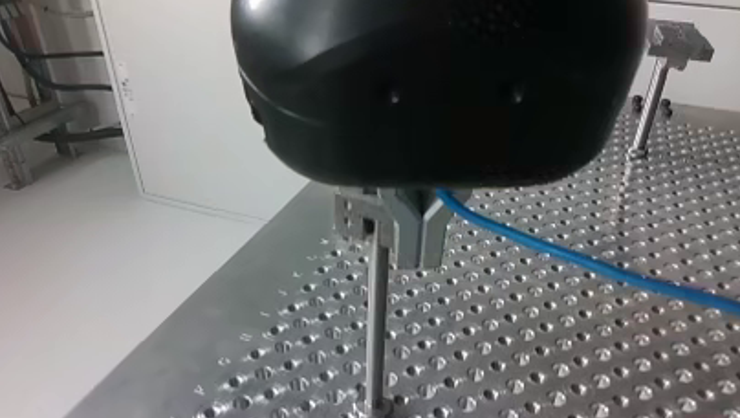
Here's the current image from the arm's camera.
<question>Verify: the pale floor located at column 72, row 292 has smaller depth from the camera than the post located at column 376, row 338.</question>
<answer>no</answer>
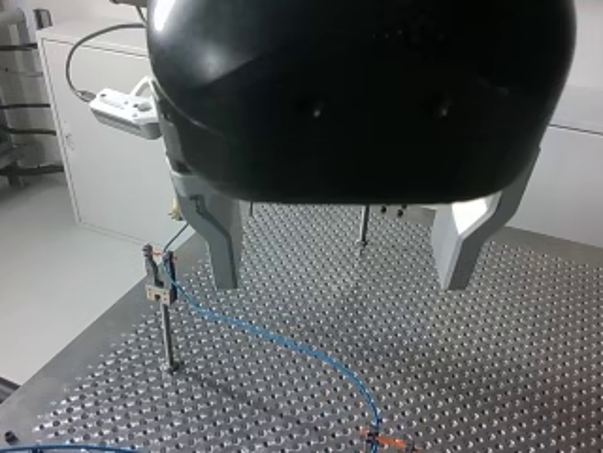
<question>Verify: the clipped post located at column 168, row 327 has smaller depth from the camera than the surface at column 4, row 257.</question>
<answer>yes</answer>
